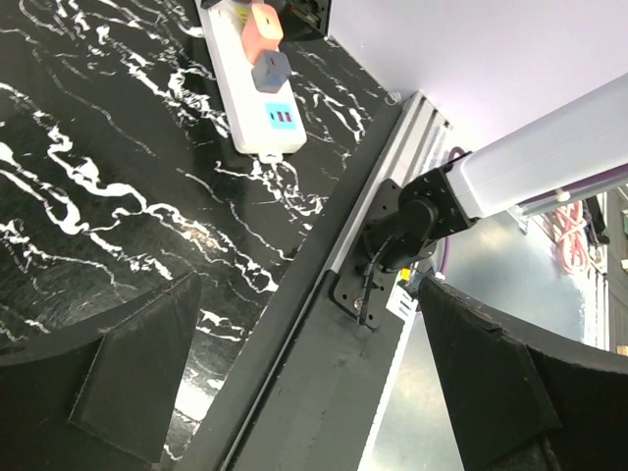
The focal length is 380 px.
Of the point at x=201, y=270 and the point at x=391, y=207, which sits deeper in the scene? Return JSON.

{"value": "point at x=391, y=207"}

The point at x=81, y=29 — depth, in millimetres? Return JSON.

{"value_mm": 361}

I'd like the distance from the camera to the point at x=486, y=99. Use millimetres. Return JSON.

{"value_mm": 609}

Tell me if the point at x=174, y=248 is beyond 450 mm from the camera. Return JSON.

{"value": false}

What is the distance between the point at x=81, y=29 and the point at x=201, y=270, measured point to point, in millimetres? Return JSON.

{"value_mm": 257}

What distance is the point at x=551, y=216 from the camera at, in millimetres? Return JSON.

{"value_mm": 760}

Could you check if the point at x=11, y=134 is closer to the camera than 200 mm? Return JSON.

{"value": false}

